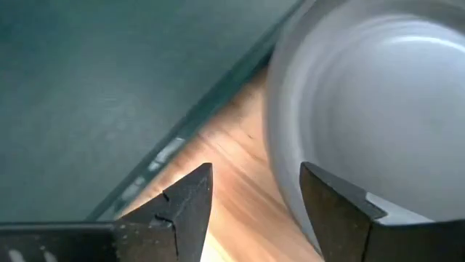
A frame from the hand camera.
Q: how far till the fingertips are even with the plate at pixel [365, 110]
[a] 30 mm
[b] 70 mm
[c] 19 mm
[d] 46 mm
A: [b] 70 mm
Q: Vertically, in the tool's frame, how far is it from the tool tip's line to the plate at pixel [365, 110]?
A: Up: 10 mm
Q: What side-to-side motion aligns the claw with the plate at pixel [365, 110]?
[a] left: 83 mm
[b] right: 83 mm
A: [b] right: 83 mm
